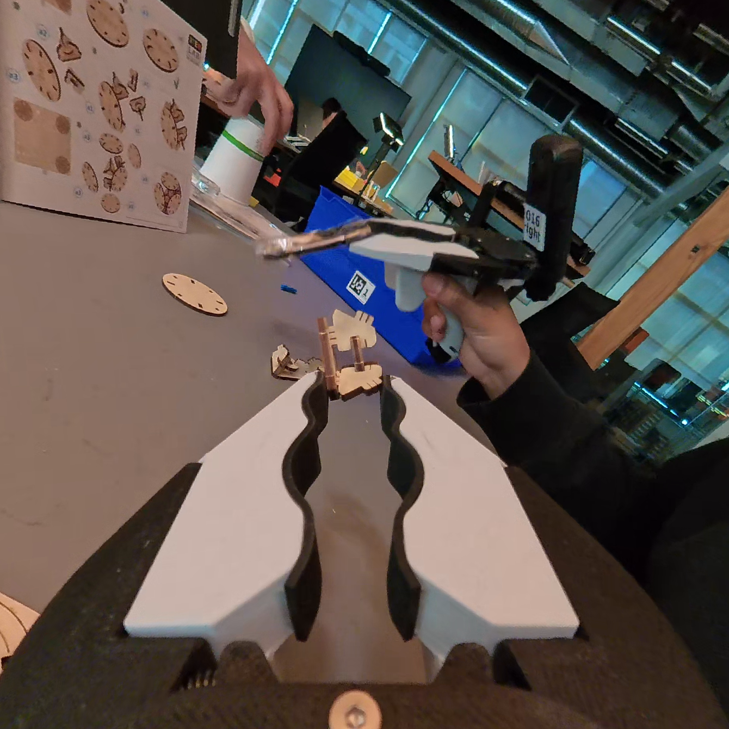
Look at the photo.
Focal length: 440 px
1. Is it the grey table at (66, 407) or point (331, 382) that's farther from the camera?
the grey table at (66, 407)
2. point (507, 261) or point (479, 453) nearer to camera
point (479, 453)
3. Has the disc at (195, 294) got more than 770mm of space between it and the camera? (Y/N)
N
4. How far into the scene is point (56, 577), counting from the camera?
133mm
